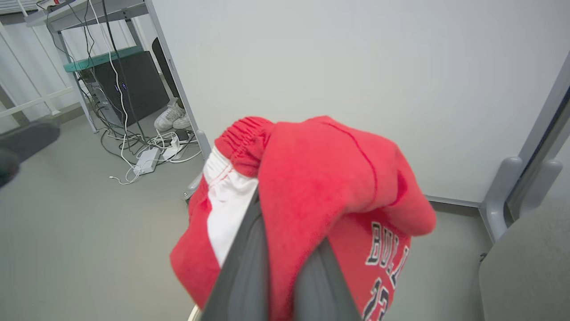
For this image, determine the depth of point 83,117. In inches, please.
80.4 inches
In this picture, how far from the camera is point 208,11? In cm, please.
56.6 centimetres
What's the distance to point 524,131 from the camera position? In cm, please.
45.2 centimetres
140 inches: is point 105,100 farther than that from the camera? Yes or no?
no
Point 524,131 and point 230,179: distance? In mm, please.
670 millimetres
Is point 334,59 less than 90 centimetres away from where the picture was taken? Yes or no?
yes
